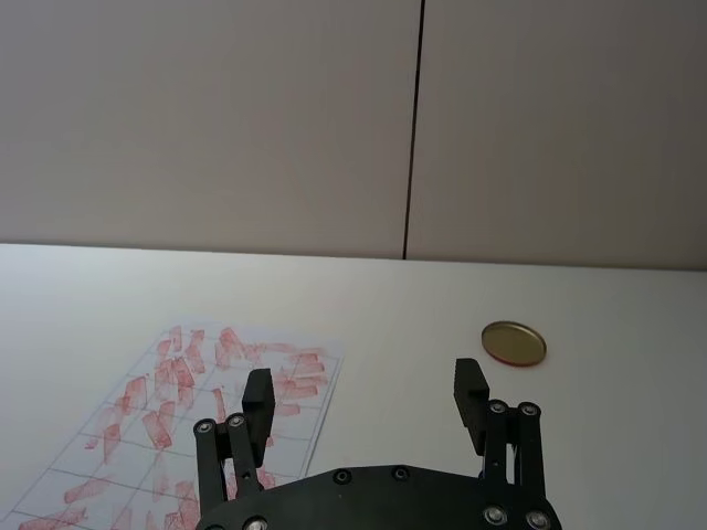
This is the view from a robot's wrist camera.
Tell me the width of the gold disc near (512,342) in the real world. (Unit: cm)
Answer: 6.4
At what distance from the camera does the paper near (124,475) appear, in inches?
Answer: 13.0
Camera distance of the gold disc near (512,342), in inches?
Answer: 17.7
